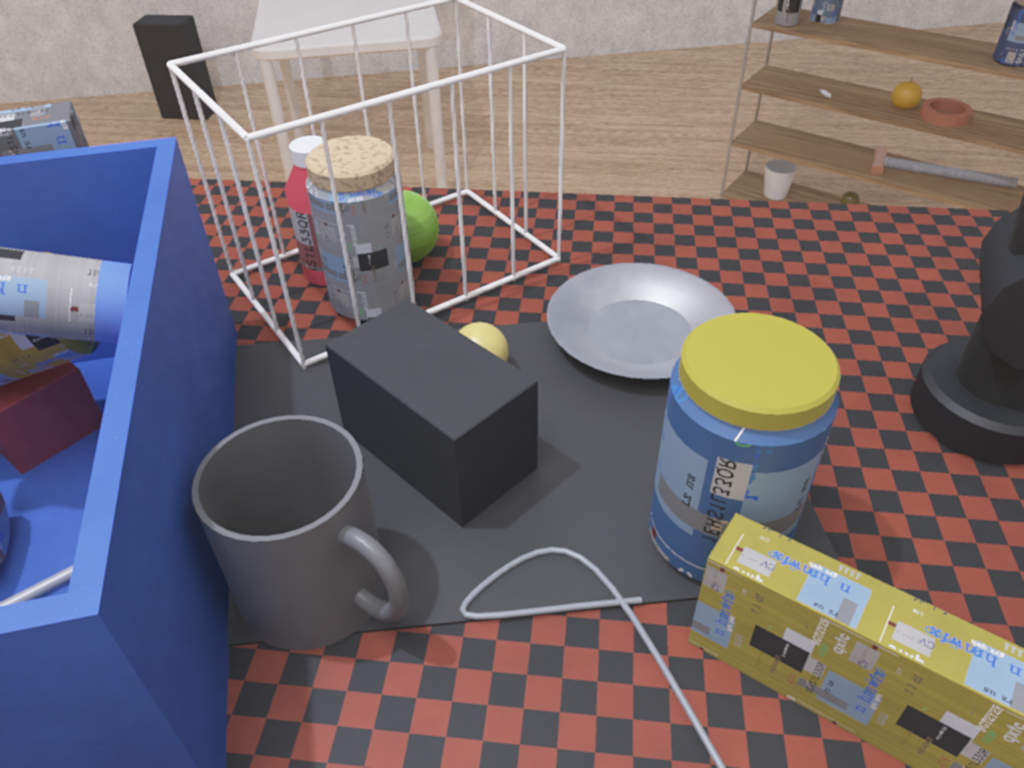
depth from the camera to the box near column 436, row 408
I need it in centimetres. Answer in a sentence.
The depth is 47.6 cm.
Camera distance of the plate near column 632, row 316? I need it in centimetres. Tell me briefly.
Around 66.3 cm.
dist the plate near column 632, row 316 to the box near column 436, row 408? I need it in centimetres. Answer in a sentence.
That's roughly 24.5 cm.
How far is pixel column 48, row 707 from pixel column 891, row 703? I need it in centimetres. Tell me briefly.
~36.2 cm
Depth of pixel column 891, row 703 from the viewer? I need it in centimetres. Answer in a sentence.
The depth is 38.1 cm.
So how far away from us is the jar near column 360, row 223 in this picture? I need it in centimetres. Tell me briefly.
60.3 cm from the camera.
